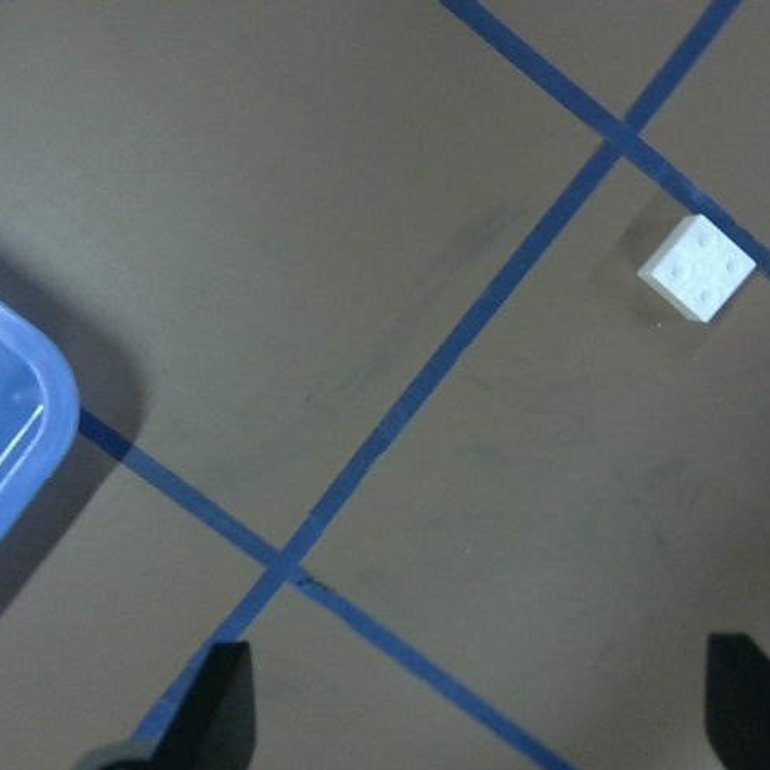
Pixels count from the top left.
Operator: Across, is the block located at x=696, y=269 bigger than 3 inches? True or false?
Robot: false
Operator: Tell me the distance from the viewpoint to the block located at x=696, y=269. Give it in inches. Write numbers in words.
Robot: twelve inches
